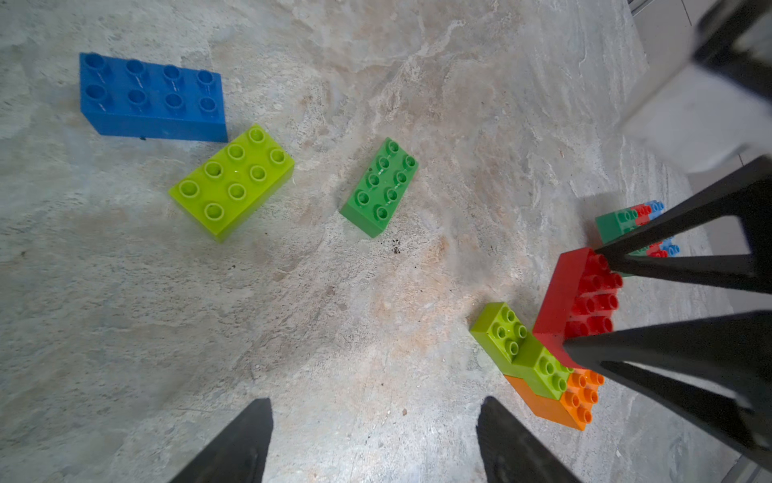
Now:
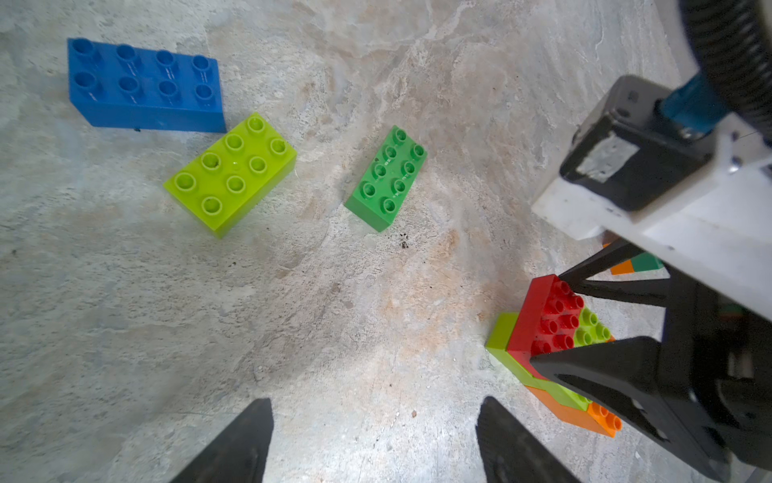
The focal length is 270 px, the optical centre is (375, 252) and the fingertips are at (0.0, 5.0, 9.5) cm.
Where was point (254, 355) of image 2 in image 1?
[252, 354]
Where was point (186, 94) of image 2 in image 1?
[191, 106]
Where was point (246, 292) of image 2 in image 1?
[244, 294]
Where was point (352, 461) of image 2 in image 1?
[345, 457]
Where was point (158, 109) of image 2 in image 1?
[164, 119]
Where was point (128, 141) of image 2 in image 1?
[134, 149]
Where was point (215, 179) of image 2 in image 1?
[217, 186]
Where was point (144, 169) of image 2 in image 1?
[149, 175]
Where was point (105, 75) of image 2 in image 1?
[114, 87]
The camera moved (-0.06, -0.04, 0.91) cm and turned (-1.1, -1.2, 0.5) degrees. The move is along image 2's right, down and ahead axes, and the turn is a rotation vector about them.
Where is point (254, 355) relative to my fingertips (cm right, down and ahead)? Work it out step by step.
Same point in image 1: (252, 354)
Lens distortion: small
Corrected for the turn = (252, 354) rotated by (1.1, 1.2, -0.5) degrees = (260, 348)
Shift in y = 348 − 355 = -7 px, too small to triangulate
Depth by eye ≈ 14.6 cm
Right of the camera ≈ -6.5 cm
Down from the camera ≈ 5.2 cm
From the fingertips = (right, down, depth) − fingertips = (-6.5, 5.2, 14.6) − (0.0, 5.0, 9.5) = (-6.5, 0.2, 5.1) cm
Would the fingertips close on that exact spot? no
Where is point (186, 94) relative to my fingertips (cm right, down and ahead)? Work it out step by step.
Same point in image 1: (191, 106)
Lens distortion: small
Corrected for the turn = (191, 106) rotated by (1.1, 1.2, -0.5) degrees = (196, 103)
Shift in x = 196 − 186 = 10 px
Pixels from centre = 196 − 375 = -179 px
Depth = (focal length × move right − pixels from centre × move ahead) / shift = (270 × (-0.06) − (-179) × 0.91) / 10 = (-16.2 − (-162.89)) / 10 = 146.69 / 10 = 14.7 cm
Right of the camera ≈ -10.3 cm
Down from the camera ≈ -8.1 cm
From the fingertips = (right, down, depth) − fingertips = (-10.3, -8.1, 14.7) − (0.0, 5.0, 9.5) = (-10.3, -13.1, 5.2) cm
Would the fingertips close on that exact spot? no
